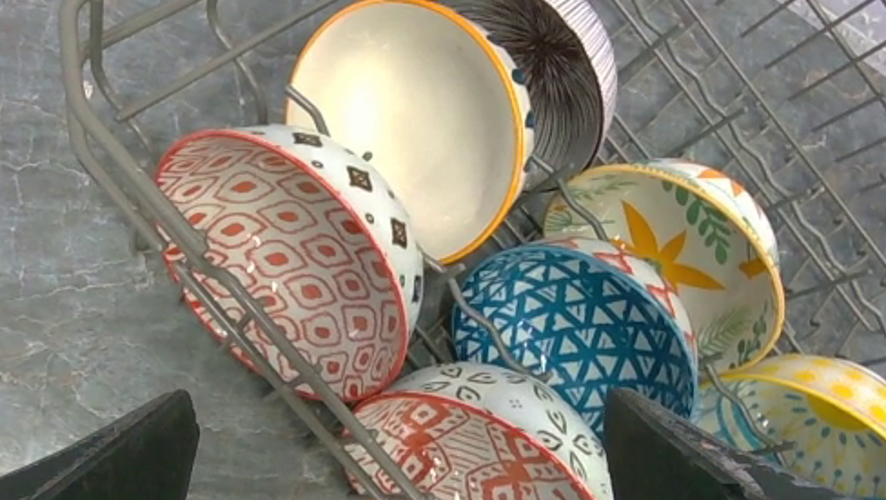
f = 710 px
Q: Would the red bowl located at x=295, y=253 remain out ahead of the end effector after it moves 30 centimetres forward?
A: No
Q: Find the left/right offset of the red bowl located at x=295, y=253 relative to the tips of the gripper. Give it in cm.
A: 4.6 centimetres to the left
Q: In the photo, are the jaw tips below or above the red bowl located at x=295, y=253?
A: Below
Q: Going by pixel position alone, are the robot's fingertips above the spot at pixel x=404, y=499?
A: Yes
